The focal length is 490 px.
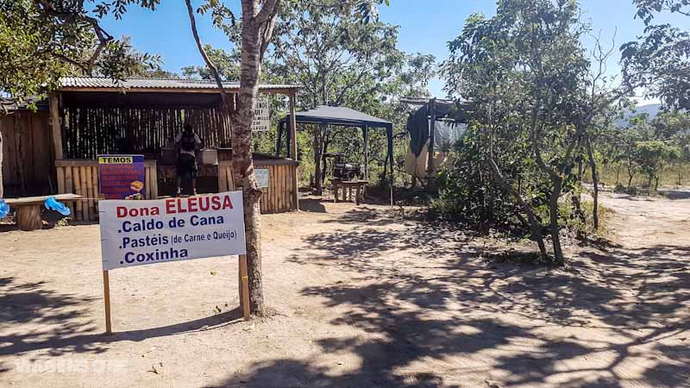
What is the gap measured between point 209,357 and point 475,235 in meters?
6.64

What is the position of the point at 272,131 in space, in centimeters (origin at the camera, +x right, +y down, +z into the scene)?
(-326, -280, 2200)

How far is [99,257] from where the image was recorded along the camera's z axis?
713cm

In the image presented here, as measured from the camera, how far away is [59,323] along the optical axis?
4.51 metres

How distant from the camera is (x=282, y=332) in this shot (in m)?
4.48

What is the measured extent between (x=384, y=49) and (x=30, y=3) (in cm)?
1508

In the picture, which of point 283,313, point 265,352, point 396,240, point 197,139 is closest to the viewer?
point 265,352

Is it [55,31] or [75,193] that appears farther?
[75,193]

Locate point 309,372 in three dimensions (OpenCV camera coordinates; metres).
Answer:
(-0.27, 1.35, 3.71)

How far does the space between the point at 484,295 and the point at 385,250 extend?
255 cm

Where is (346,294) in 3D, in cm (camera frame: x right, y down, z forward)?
(2, 118, 577)

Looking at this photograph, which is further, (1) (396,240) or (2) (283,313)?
(1) (396,240)

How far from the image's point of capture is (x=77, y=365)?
146 inches

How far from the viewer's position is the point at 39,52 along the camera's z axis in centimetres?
682

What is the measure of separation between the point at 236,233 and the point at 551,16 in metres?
5.17

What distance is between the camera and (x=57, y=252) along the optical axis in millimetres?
7375

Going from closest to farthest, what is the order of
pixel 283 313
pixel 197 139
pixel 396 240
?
pixel 283 313 < pixel 396 240 < pixel 197 139

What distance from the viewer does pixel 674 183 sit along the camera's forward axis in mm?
22328

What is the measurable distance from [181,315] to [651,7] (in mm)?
7838

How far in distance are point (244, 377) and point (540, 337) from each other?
272 cm

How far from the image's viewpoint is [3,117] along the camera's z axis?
43.4 ft

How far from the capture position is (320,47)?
19.2 m

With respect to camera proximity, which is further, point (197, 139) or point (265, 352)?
point (197, 139)
